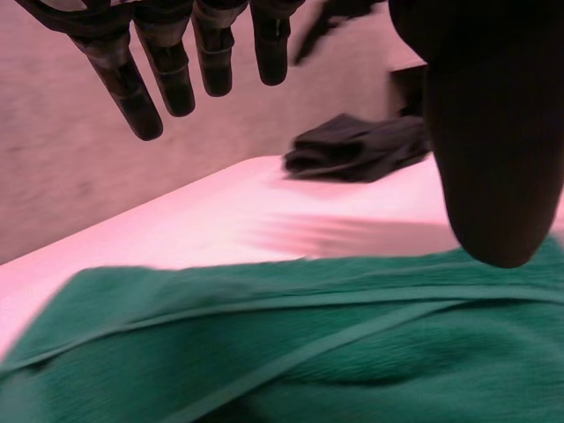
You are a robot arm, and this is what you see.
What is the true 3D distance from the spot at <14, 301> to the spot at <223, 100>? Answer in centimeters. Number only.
63.8
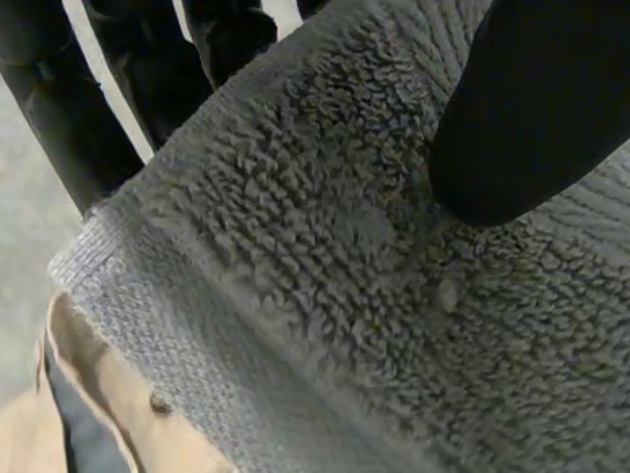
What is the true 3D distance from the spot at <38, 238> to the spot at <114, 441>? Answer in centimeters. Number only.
32.9
